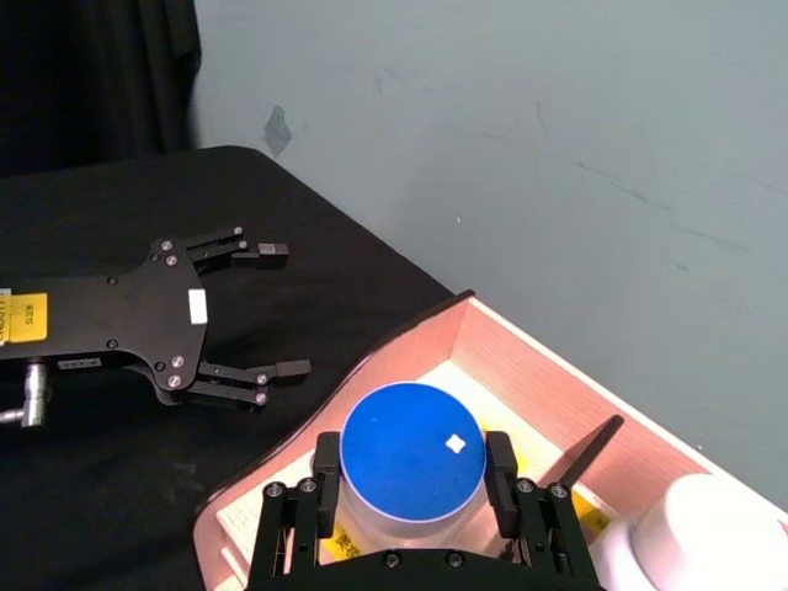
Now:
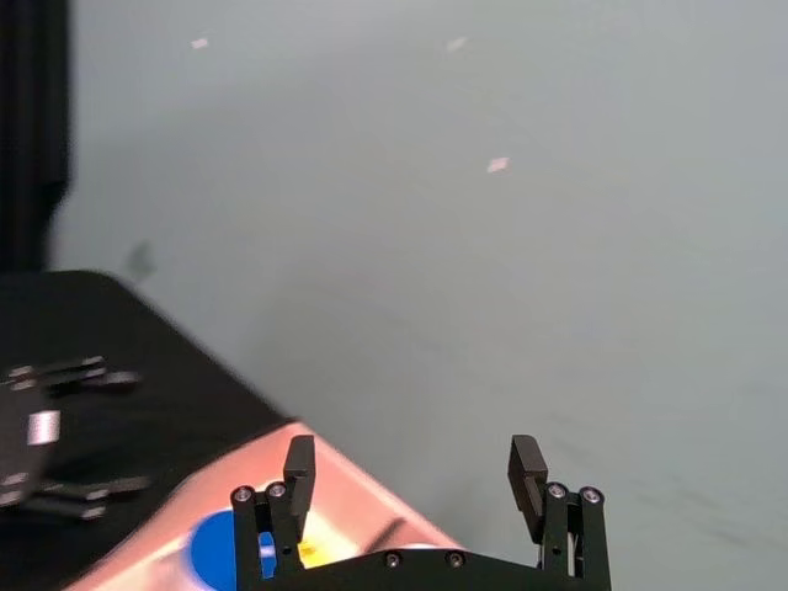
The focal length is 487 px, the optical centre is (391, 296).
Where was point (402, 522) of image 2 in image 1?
[624, 421]
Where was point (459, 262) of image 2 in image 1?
[693, 72]
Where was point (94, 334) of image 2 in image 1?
[242, 208]
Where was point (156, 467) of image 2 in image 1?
[318, 341]
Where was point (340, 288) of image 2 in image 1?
[508, 132]
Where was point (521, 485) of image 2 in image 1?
on the gripper
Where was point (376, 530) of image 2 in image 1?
[589, 430]
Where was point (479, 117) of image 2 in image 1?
out of view
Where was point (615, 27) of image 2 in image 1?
out of view
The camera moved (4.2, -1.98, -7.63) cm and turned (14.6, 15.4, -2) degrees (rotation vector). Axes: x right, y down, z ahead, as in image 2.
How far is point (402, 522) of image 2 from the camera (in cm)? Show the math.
Match in image 1: (624, 421)
Lens distortion: small
With the camera's turn undone = (624, 421) rotated by (-14.6, -15.4, 2) degrees = (486, 554)
Shift in x = 486 - 402 = 84 px
Pixels from centre = 486 - 391 = 95 px
Depth = (focal length · move right - pixels from centre · move ahead) / shift = (487 · 4.2 - 95 · (-7.63)) / 84 = (2045.4 - (-724.85)) / 84 = 2770.25 / 84 = 33.0 cm
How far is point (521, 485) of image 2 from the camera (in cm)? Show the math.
Match in image 1: it moves with the camera, so can't triangulate
Estimated depth ≈ 14.9 cm
